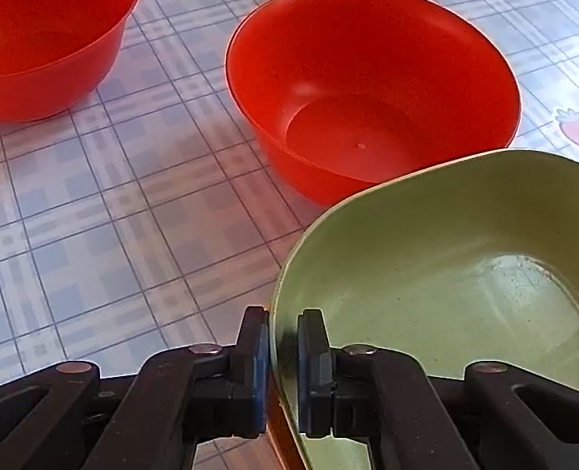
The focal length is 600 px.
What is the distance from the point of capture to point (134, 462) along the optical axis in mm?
68

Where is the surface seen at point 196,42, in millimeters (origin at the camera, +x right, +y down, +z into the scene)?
(-48, -98, 293)

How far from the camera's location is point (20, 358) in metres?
0.193

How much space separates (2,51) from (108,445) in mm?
261

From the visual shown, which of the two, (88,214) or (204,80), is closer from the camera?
(88,214)

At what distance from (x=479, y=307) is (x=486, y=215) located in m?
0.031

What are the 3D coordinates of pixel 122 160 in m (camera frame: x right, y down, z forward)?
(-0.071, -0.031, 0.247)

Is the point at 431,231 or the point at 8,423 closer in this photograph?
the point at 8,423

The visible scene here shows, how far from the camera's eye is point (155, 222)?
0.231 metres

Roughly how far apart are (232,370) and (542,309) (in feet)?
0.395

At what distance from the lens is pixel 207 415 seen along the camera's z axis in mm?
98

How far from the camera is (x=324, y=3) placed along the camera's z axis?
0.249 meters

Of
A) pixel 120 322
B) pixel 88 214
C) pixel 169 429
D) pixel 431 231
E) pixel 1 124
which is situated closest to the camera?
pixel 169 429

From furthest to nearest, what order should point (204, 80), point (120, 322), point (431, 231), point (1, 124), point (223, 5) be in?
1. point (223, 5)
2. point (204, 80)
3. point (1, 124)
4. point (120, 322)
5. point (431, 231)

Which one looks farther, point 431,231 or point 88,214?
point 88,214

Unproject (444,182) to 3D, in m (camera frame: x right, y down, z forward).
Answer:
(0.049, -0.016, 0.184)

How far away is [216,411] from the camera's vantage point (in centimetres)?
9.8

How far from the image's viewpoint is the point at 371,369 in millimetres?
100

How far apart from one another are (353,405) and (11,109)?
0.197 meters

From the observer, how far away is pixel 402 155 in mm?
256

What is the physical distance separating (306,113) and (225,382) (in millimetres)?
181

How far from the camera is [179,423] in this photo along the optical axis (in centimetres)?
8.1

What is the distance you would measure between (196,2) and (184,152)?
0.369ft
